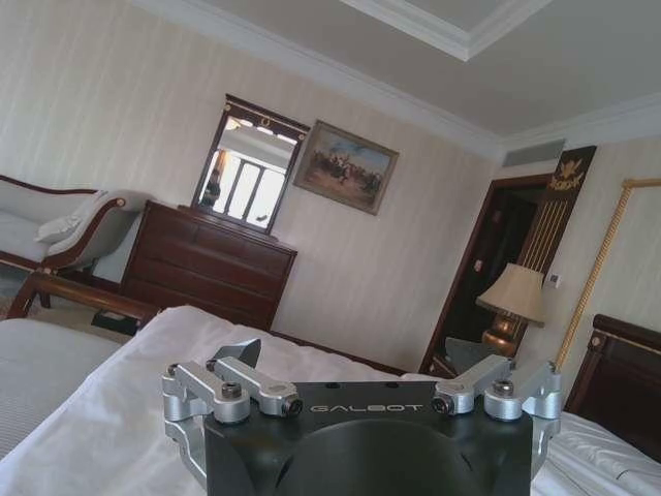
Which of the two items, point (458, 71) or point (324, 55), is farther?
point (324, 55)

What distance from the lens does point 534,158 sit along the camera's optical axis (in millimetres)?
3377

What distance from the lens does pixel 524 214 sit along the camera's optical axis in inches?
142.06

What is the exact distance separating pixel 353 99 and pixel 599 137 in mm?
1933

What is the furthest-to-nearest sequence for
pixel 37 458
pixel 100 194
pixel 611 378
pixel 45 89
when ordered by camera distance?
1. pixel 45 89
2. pixel 100 194
3. pixel 611 378
4. pixel 37 458

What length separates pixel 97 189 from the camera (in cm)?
332.5

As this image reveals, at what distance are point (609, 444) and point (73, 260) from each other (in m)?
3.11

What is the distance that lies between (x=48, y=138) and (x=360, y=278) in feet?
9.32

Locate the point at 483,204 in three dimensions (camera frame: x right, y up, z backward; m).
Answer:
(1.441, 0.465, -3.866)

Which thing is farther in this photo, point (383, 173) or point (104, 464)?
point (383, 173)

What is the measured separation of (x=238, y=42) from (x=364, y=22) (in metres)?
1.21

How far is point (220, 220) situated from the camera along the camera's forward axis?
135.68 inches

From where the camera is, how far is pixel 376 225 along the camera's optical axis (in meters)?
3.78

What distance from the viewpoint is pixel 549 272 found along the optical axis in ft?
9.05

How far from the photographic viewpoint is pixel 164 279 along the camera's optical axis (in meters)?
3.04

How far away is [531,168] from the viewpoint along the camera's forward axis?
3.36m

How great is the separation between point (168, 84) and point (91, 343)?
8.602 ft

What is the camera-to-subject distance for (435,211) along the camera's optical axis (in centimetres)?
386.4

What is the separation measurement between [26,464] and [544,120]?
3628 millimetres

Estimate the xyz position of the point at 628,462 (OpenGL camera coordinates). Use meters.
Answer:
(1.131, -0.800, -1.544)

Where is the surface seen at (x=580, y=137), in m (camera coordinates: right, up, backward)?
(1.792, 0.829, -2.912)

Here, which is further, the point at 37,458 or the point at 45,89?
the point at 45,89

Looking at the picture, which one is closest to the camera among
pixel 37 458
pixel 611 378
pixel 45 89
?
pixel 37 458
